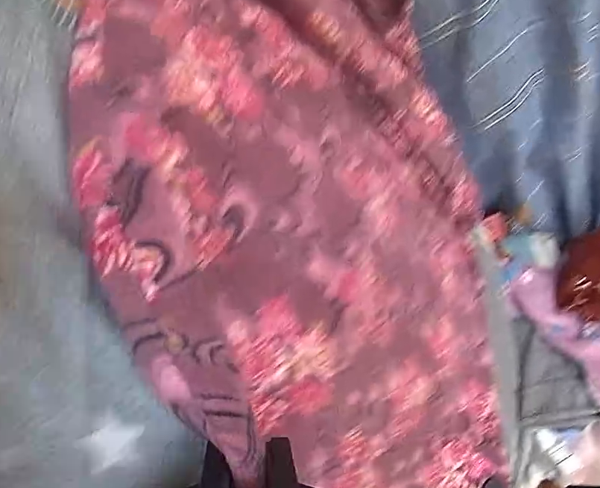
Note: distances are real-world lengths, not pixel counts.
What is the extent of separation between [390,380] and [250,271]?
0.13m

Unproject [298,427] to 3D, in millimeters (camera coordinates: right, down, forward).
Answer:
(0, 73, 175)

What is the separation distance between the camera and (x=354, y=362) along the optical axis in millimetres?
222

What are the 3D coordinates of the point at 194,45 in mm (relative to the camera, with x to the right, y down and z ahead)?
(-41, -85, 176)

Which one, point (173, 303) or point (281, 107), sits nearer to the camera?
point (173, 303)

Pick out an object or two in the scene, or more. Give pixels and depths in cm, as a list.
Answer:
- pink cloth (270,202): 18.8 cm

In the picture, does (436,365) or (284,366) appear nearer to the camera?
(284,366)

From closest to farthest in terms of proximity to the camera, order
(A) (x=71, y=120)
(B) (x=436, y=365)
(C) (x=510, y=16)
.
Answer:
(A) (x=71, y=120)
(B) (x=436, y=365)
(C) (x=510, y=16)

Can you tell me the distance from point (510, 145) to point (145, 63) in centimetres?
59.2

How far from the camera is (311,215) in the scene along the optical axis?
0.695 feet

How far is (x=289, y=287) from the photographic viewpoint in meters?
0.19

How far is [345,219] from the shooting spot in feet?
0.78

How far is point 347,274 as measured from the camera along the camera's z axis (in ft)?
0.75

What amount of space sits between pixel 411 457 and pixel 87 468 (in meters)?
0.22

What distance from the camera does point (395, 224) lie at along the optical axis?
291 millimetres

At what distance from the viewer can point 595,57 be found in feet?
1.62

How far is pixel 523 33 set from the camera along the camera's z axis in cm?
47.0
